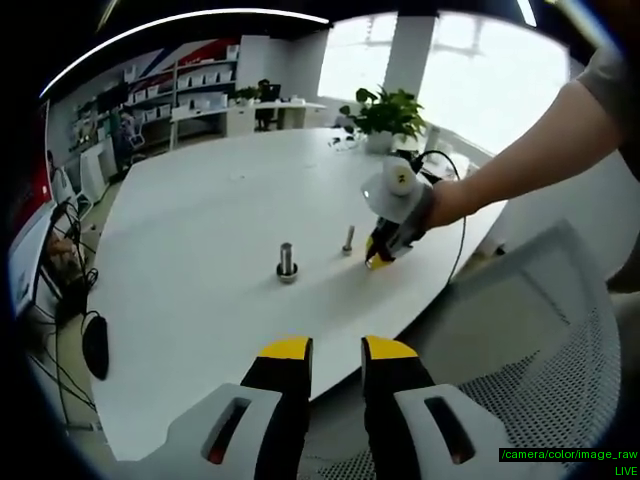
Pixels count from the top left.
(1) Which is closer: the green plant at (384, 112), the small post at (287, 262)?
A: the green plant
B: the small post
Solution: B
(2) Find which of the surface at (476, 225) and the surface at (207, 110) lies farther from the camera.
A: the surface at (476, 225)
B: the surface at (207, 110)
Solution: B
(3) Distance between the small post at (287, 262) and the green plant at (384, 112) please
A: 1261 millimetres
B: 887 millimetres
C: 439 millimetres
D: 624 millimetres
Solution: B
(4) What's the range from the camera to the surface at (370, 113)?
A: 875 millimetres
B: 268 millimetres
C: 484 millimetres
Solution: A
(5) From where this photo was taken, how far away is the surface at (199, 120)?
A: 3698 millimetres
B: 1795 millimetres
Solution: A
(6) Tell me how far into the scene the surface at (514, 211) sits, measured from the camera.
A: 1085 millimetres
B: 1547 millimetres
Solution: B
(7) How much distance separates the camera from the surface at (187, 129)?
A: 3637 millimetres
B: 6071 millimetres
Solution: A
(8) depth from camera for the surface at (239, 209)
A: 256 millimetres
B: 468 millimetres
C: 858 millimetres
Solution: B
